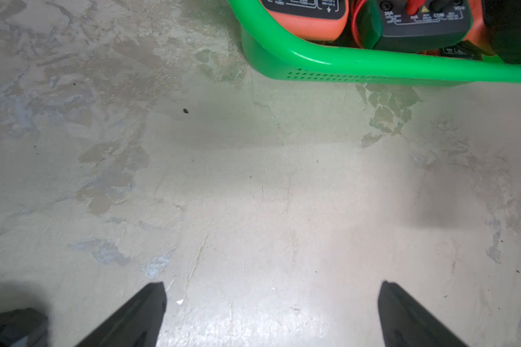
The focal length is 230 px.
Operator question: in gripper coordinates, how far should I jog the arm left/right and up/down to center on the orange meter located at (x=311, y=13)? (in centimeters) The gripper should go 2.6cm right and 10.7cm up.
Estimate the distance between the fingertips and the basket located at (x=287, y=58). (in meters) Estimated at 0.119m.
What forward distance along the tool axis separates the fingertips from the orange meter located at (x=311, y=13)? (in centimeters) 12.5cm more.
